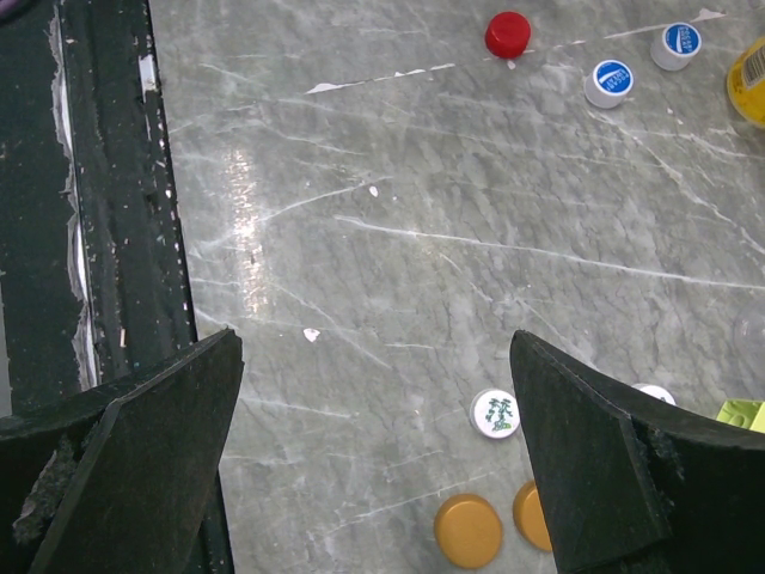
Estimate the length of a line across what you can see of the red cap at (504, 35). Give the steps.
Actual span ~ 3.2 cm
Opposite edges: (485, 35), (530, 35)
Apparent span = 530 - 485 = 45 px
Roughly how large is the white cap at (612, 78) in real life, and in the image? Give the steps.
Actual span ~ 3.3 cm
Opposite edges: (591, 100), (625, 66)
Apparent span = sqrt((625 - 591)**2 + (100 - 66)**2) = 48 px
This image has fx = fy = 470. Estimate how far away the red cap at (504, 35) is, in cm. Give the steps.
Distance from the camera = focal length * actual span / apparent span = 470 * 3.2 / 45 = 33.4 cm
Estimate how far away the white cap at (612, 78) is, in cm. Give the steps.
Distance from the camera = focal length * actual span / apparent span = 470 * 3.3 / 48 = 32.3 cm
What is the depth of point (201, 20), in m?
0.347
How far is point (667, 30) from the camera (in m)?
0.338
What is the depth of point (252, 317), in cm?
30.7
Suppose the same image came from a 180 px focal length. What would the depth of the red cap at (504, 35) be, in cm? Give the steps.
Distance from the camera = focal length * actual span / apparent span = 180 * 3.2 / 45 = 12.8 cm
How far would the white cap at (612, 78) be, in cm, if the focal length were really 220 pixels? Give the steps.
Distance from the camera = focal length * actual span / apparent span = 220 * 3.3 / 48 = 15.1 cm
